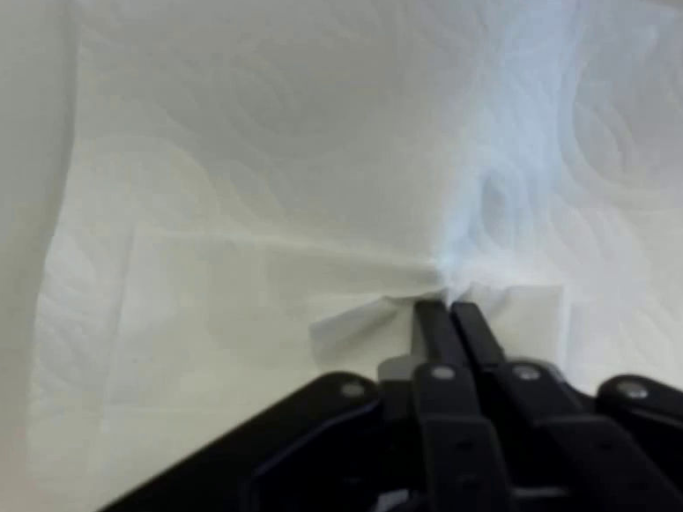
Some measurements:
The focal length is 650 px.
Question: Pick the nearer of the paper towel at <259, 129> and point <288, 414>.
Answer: It's point <288, 414>.

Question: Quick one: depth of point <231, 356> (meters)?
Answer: Maybe 0.191 m.

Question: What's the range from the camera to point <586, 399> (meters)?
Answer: The depth is 0.125 m.

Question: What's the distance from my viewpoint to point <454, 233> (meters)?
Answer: Estimated at 0.188 m.

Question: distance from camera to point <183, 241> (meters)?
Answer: Depth: 0.192 m.

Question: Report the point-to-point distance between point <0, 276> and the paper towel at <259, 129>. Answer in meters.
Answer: It comes to 0.092 m.

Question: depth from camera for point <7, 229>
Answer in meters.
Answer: Roughly 0.197 m.

